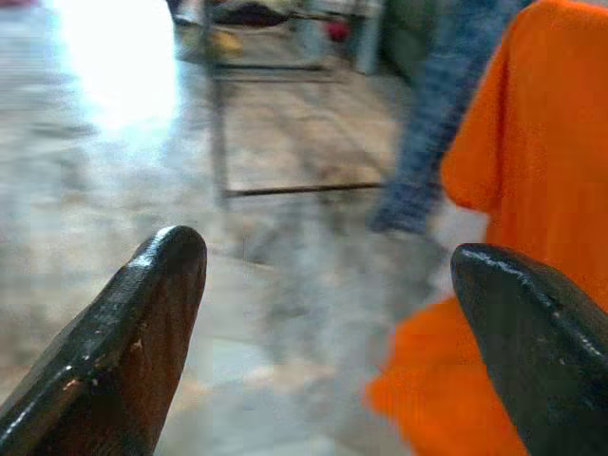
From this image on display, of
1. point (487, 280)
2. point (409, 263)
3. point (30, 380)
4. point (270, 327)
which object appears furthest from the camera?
point (409, 263)

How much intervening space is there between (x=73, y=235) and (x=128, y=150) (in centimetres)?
33.5

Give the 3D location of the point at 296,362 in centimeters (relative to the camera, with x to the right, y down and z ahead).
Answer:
(-2.0, 27.1, 76.5)

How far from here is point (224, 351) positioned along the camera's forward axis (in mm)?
760

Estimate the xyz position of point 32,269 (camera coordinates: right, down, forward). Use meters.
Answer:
(-0.595, 0.091, 0.823)

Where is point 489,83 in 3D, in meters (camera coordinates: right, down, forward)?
(0.132, -0.104, 0.274)

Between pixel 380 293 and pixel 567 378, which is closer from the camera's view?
pixel 567 378

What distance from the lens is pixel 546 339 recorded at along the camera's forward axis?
0.213 ft

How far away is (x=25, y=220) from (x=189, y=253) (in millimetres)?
1031

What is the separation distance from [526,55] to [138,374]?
281 millimetres

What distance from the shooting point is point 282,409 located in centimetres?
70.1

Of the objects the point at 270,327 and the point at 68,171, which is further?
the point at 68,171

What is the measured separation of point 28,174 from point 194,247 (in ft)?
3.793

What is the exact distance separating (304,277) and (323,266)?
2.34 inches

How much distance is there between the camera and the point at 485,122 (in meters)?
0.281

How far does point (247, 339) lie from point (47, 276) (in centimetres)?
45.6

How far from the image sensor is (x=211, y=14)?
0.807m

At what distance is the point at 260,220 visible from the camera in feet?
3.261

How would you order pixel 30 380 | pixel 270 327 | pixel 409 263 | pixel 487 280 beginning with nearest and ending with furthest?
pixel 30 380, pixel 487 280, pixel 270 327, pixel 409 263

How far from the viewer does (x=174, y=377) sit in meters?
0.080

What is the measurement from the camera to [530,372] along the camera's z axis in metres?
0.069

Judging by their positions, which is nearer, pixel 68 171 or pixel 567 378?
pixel 567 378

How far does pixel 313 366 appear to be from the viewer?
76.5 centimetres
